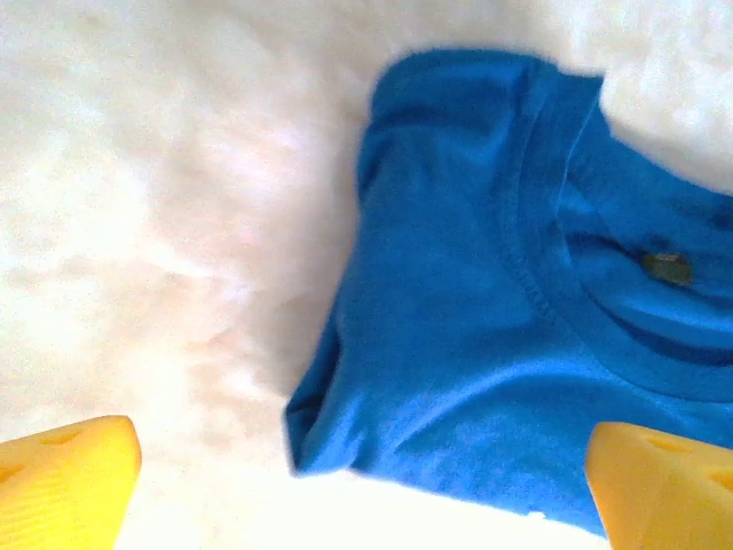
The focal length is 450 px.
Find how much deeper the point at x=616, y=59 is than the point at x=502, y=277 in this image. Use a full sentence.
The additional distance from the camera to the point at x=616, y=59, beyond the point at x=502, y=277, is 4.8cm.
Find how much deeper the point at x=97, y=300 is than the point at x=684, y=492 in this image. Use a full sentence.
The additional distance from the camera to the point at x=97, y=300, beyond the point at x=684, y=492, is 10.0cm.
Find how much deeper the point at x=662, y=188 is than the t-shirt at x=504, y=299 in this image. Use a full sentence.
The additional distance from the camera to the point at x=662, y=188, beyond the t-shirt at x=504, y=299, is 2.6cm.
How far back from the lens is the point at x=194, y=480? Use a full sentence.
Relative to the camera, the point at x=194, y=480 sits at a depth of 18.2cm.
